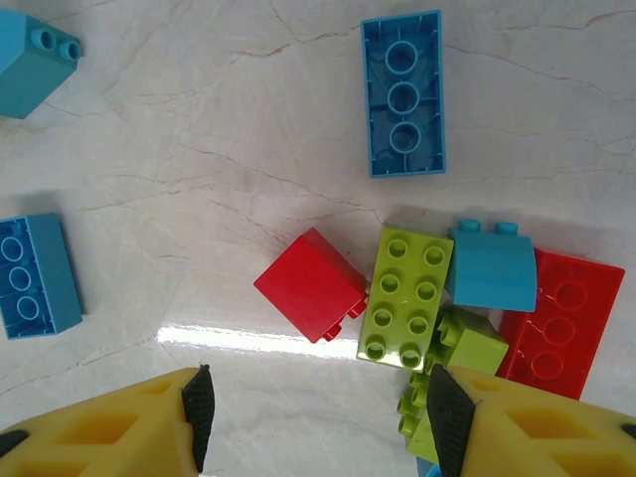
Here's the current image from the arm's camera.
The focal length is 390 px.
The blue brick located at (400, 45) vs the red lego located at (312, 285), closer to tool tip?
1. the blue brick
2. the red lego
2
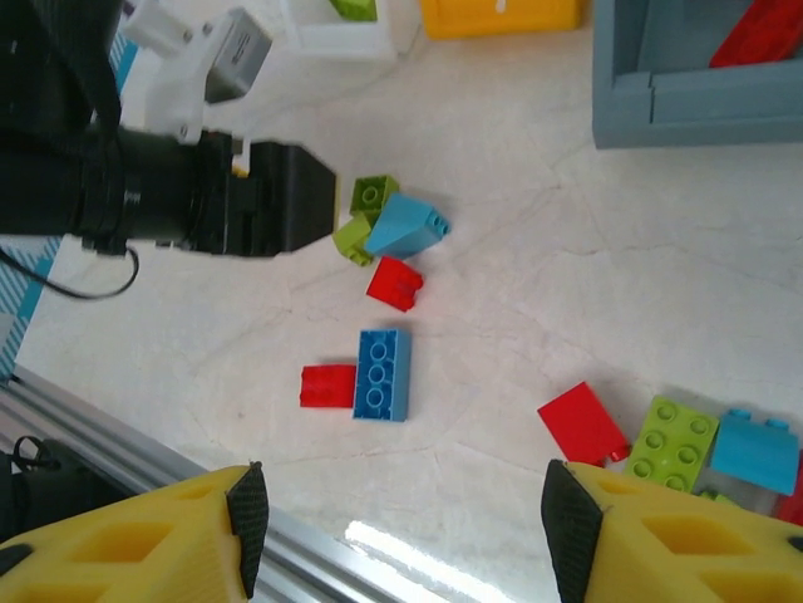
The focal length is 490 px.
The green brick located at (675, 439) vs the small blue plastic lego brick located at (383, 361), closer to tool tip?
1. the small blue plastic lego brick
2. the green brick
2
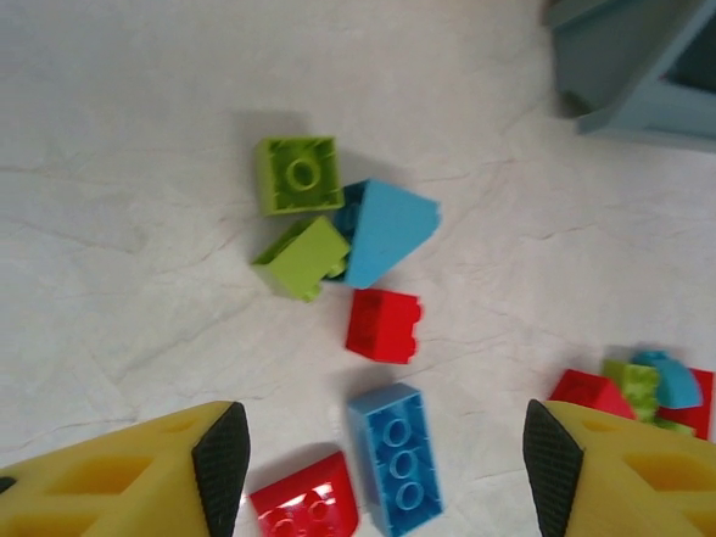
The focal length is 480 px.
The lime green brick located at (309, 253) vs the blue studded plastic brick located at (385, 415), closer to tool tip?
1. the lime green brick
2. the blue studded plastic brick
1
